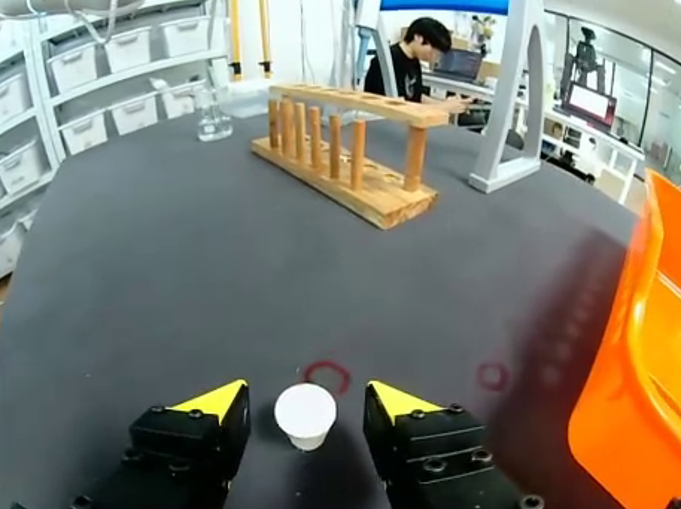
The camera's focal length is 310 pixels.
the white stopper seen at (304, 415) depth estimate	9.7 centimetres
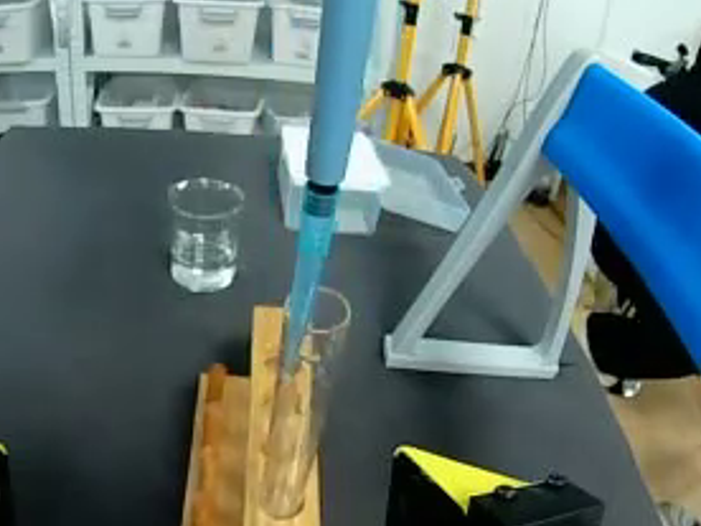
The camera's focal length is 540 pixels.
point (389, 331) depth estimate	47.0 centimetres
